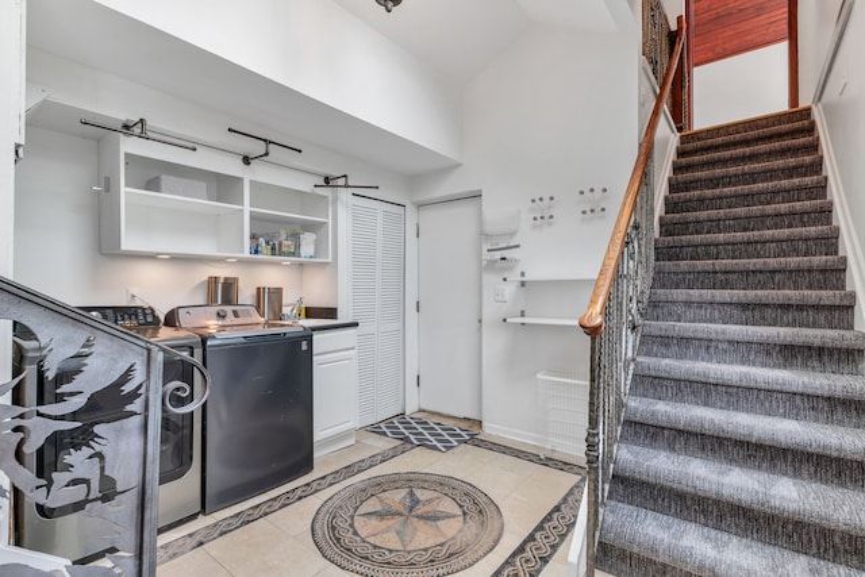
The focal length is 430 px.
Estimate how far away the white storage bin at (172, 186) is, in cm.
267.6
